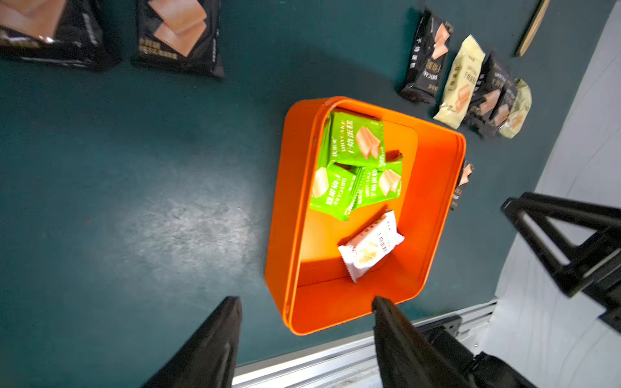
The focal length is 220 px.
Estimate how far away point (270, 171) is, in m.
0.193
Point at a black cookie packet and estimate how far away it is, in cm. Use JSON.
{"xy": [178, 25], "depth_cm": 12.7}
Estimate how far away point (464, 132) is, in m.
0.316
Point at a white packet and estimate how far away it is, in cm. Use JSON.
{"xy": [374, 243], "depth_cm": 25.5}
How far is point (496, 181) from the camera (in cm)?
40.1
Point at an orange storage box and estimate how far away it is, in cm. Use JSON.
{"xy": [318, 296], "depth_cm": 23.2}
